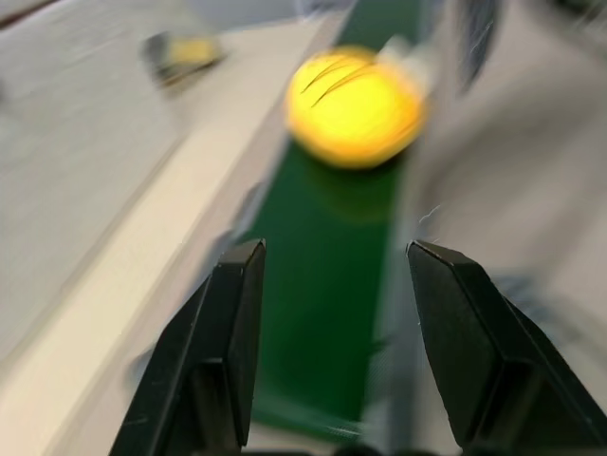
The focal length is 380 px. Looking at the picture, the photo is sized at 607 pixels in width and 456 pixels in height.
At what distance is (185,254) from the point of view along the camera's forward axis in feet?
0.892

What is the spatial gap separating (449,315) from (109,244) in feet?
0.949

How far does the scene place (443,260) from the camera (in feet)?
0.268

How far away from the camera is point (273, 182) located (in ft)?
0.724

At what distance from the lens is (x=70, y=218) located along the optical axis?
27.8 centimetres

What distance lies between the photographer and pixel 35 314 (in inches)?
10.03

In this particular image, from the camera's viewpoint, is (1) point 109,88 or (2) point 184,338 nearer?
(2) point 184,338

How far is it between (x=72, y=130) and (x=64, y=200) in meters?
0.053

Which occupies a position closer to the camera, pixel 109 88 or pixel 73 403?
pixel 73 403

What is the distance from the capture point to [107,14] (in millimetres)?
308

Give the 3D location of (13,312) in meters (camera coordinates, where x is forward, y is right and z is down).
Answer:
(0.242, -0.190, 0.054)

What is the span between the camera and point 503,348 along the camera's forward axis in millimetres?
62

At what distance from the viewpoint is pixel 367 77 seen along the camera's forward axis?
21.4 cm

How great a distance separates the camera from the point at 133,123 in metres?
0.337

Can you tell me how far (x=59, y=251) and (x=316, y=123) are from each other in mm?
208

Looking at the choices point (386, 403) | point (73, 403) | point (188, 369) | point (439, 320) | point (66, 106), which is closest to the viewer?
point (188, 369)

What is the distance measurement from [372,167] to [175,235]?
0.164 metres

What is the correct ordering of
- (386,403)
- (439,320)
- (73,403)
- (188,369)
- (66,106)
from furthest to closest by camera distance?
(66,106), (73,403), (386,403), (439,320), (188,369)

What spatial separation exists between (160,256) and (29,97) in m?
0.137

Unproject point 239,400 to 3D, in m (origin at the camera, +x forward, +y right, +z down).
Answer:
(0.066, -0.011, 0.030)

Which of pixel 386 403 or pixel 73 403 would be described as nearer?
pixel 386 403

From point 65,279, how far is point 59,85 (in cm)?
14.2

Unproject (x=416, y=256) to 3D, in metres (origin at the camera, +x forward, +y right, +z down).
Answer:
(0.098, 0.030, 0.007)
